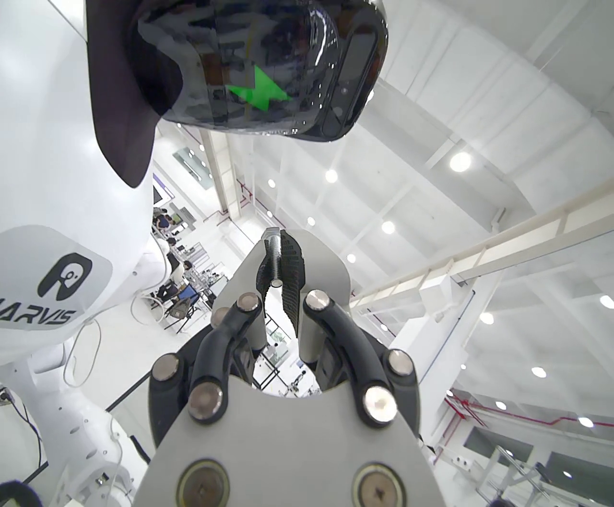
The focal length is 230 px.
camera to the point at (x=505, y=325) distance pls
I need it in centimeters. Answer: 356.9 centimeters
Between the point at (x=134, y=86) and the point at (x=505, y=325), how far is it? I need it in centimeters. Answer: 517.2 centimeters
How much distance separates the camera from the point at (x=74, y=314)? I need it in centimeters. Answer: 16.9 centimeters
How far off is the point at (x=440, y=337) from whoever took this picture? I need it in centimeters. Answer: 339.0 centimeters
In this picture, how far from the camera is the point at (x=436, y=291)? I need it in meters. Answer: 3.136 meters
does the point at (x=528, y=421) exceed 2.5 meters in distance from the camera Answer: Yes
